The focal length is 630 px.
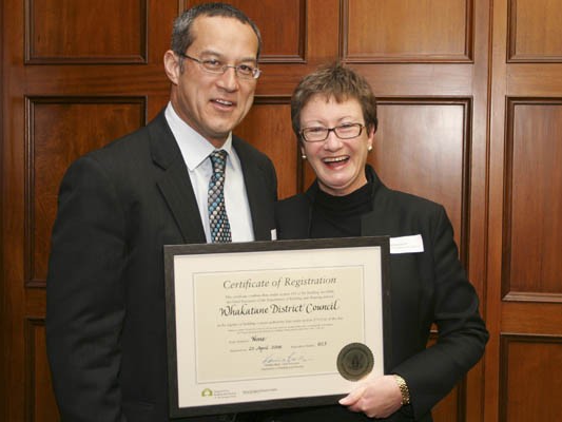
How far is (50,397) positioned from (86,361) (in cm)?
174

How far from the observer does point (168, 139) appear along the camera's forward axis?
165 cm

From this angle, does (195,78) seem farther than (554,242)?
No

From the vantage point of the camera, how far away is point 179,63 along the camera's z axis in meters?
1.71

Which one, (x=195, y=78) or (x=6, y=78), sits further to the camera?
(x=6, y=78)

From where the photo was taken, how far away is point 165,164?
1602 mm

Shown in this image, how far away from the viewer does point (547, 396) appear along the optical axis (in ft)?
8.99

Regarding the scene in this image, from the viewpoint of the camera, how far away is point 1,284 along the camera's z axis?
2948 mm

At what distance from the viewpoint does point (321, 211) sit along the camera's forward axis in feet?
6.12

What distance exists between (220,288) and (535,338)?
1.80m

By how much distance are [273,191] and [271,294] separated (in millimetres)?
535

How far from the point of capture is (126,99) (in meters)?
2.86

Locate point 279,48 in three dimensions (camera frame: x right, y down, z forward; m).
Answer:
(0.00, -0.72, 2.79)

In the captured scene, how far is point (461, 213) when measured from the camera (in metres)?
2.76

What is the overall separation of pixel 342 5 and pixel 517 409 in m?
1.92

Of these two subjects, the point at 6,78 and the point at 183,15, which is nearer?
the point at 183,15

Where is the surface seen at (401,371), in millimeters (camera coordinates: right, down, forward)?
(308, 412, 1616)

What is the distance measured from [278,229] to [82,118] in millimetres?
1420

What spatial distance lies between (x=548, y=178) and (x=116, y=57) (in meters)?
1.98

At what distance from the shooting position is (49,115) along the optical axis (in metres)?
2.93

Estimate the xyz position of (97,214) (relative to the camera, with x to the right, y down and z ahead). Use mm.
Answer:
(-413, 8, 1435)
